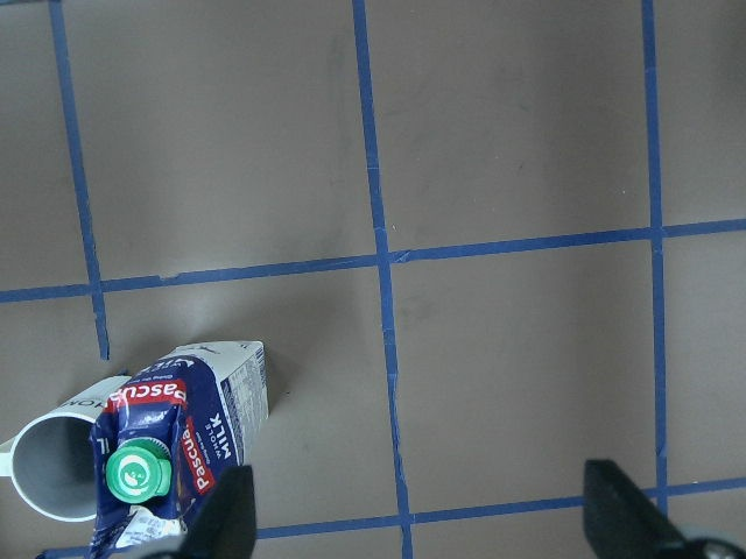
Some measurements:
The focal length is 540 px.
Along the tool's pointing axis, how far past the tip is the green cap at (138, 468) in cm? Roughly 12.0 cm.
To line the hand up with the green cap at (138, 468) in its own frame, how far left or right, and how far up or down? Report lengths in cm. Left 13.7 cm, then down 5.2 cm.
